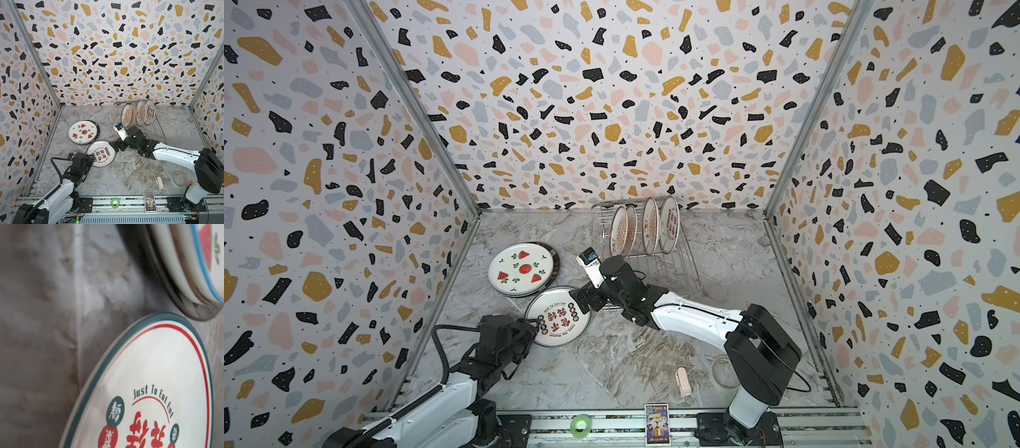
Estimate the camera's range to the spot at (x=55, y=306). Approx. 96 millimetres
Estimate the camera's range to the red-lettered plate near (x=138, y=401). Approx. 131 millimetres
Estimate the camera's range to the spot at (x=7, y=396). Approx. 76 millimetres
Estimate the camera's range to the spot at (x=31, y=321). Approx. 86 millimetres
